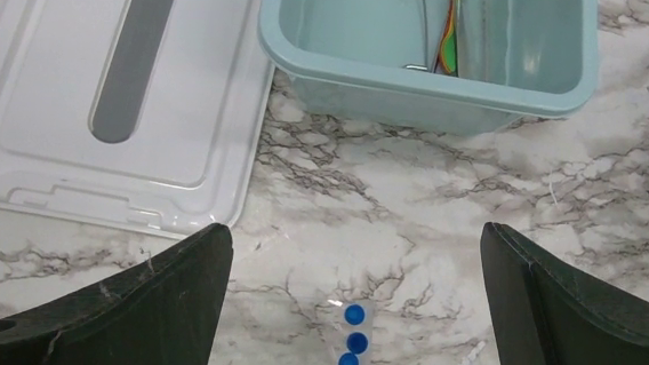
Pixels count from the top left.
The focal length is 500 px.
Question: To make the white lid bump the blue cap near [355, 311] by a sideways shove, should the shove go leftward or rightward, as the camera sees it?
Answer: Rightward.

Question: Would a left-to-right scan of this photo reach the white lid before the blue cap near [355, 311]?
Answer: Yes.

Question: Rotate this image 180 degrees: would the blue cap near [355, 311] then appear lower than the white lid?
Answer: No.

